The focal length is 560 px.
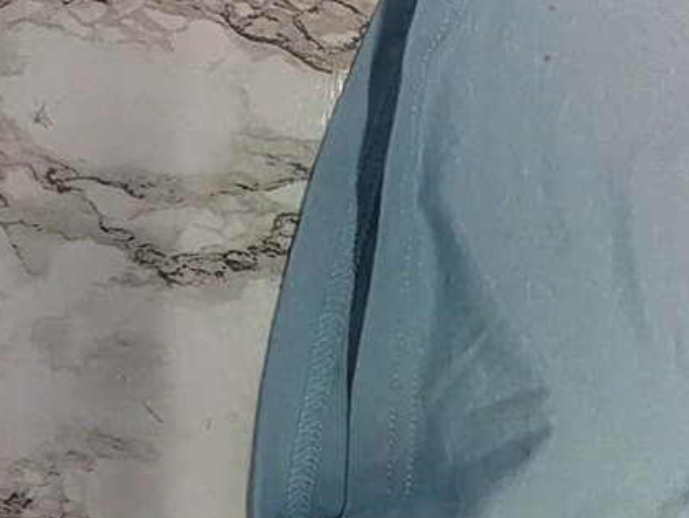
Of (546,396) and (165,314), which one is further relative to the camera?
(546,396)

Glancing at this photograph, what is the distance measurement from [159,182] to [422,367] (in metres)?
0.096

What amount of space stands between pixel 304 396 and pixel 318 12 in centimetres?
11.7

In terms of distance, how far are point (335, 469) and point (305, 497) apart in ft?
0.042

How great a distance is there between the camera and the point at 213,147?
0.157 metres

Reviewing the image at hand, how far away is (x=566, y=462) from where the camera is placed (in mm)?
175

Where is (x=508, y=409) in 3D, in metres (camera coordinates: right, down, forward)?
(0.053, 0.049, 0.171)

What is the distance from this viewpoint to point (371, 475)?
161 millimetres

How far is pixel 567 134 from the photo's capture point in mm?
179

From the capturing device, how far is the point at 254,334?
0.517 ft

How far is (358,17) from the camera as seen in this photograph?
0.546 ft

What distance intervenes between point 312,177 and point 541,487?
0.129 metres

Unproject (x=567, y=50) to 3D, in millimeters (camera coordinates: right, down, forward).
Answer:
(78, -77, 181)

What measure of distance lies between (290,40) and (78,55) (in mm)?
65

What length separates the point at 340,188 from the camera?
6.43 inches

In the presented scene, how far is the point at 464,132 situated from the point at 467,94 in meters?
0.013

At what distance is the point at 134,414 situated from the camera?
0.491 ft

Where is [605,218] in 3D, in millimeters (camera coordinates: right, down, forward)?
(92, -16, 181)

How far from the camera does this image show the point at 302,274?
0.526ft

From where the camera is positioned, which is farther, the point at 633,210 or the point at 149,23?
the point at 633,210

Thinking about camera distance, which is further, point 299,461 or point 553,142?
point 553,142
